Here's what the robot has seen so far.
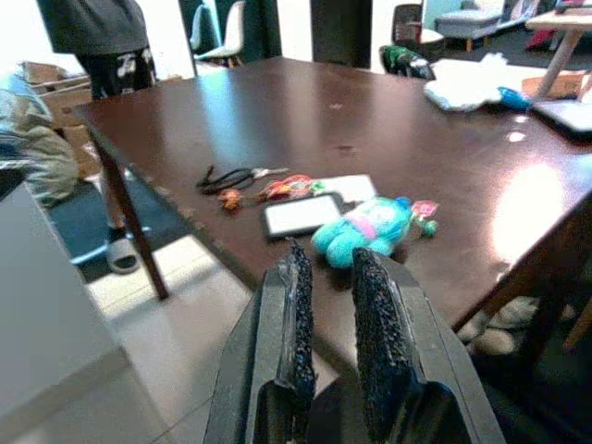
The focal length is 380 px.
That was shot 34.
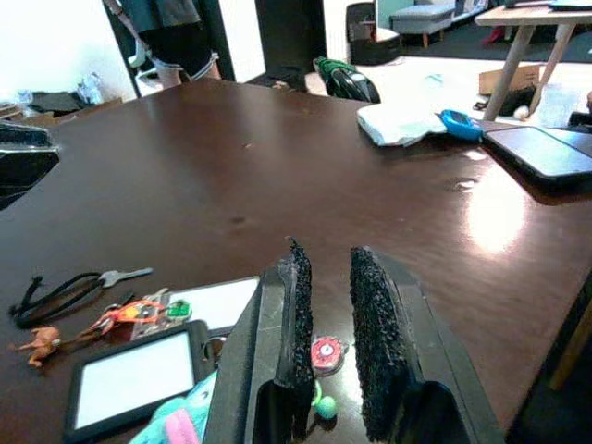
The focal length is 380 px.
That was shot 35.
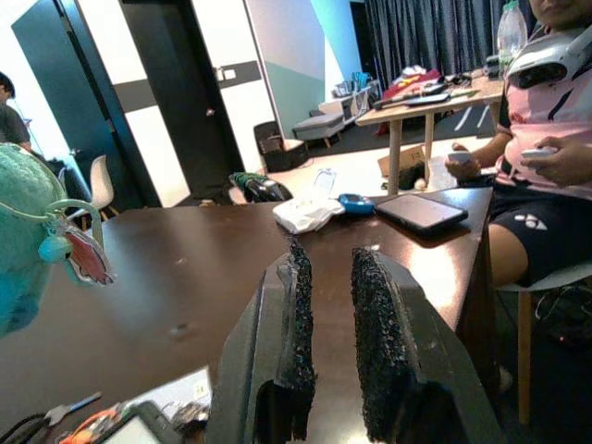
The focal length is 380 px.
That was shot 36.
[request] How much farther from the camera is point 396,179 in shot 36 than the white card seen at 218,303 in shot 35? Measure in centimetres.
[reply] 120.0
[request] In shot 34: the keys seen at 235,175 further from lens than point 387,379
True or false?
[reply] true
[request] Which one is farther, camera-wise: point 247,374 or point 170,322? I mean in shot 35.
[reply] point 170,322
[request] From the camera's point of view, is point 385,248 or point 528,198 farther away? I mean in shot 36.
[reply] point 528,198
